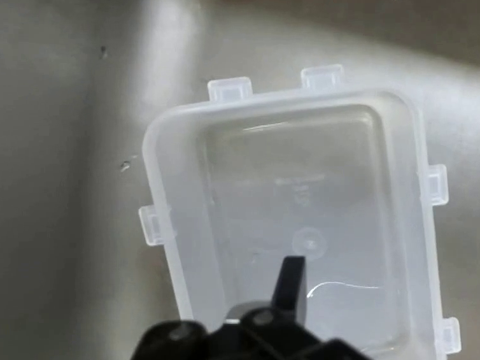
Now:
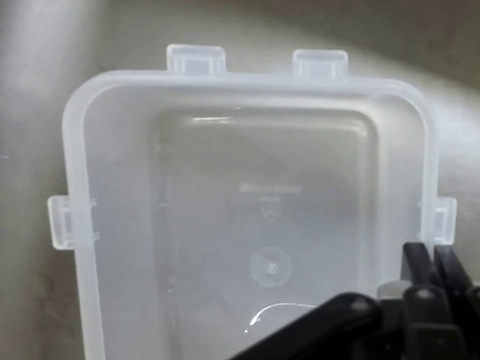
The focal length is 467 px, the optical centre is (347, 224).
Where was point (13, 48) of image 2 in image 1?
[139, 69]
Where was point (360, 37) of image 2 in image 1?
[411, 38]
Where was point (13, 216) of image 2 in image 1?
[140, 203]
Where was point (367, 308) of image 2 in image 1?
on the gripper
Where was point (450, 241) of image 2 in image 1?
moved
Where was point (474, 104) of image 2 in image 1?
out of view
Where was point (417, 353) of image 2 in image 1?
on the gripper
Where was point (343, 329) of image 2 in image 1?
on the gripper
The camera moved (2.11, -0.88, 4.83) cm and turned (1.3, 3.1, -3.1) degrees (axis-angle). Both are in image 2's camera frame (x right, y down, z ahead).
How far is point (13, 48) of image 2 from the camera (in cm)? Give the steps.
Same point in image 1: (139, 69)
Lens distortion: small
With the camera's turn undone = (139, 69) rotated by (-1.3, -3.1, 3.1) degrees = (118, 65)
Shift in x = 118 − 13 = 105 px
Pixels from centre = 118 − 347 = -229 px
Depth = (focal length × move right − pixels from centre × move ahead) / shift = (467 × 2.11 − (-229) × 4.83) / 105 = (985.37 − (-1106.07)) / 105 = 2091.44 / 105 = 19.9 cm
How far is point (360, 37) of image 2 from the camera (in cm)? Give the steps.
Same point in image 1: (411, 38)
Lens distortion: small
With the camera's turn undone = (411, 38) rotated by (-1.3, -3.1, 3.1) degrees = (395, 54)
Shift in x = 395 − 360 = 35 px
Pixels from centre = 395 − 347 = 48 px
Depth = (focal length × move right − pixels from centre × move ahead) / shift = (467 × 2.11 − 48 × 4.83) / 35 = (985.37 − 231.84) / 35 = 753.53 / 35 = 21.5 cm
